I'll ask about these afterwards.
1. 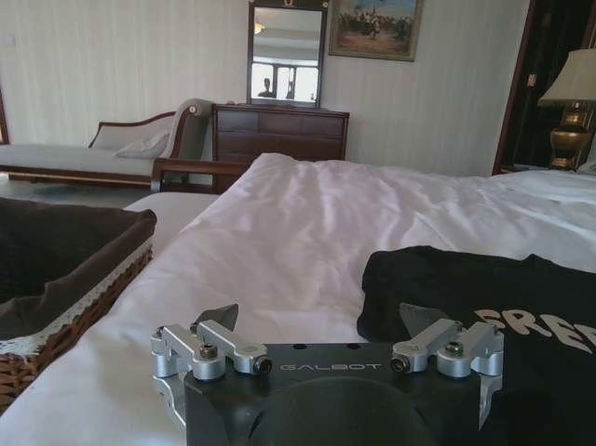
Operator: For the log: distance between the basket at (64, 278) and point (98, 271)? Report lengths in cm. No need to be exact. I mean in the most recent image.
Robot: 5 centimetres
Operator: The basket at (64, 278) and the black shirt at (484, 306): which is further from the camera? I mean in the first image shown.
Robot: the black shirt
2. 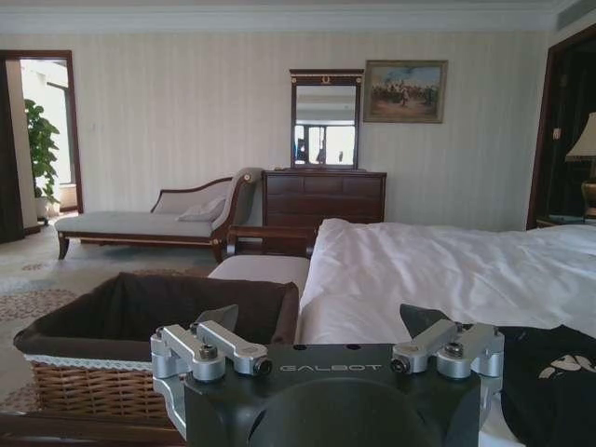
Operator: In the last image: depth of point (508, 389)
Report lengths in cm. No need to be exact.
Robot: 48 centimetres
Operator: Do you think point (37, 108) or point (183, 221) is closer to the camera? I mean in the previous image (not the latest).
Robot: point (183, 221)
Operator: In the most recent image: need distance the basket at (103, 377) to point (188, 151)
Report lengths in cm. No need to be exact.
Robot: 349 centimetres
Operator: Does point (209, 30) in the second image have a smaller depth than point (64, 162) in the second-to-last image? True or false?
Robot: false
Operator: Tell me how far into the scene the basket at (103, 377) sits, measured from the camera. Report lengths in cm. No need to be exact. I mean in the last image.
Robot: 53 centimetres
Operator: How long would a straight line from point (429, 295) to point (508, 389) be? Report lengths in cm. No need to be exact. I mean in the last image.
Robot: 42 centimetres
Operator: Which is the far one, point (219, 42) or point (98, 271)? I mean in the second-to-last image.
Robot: point (219, 42)
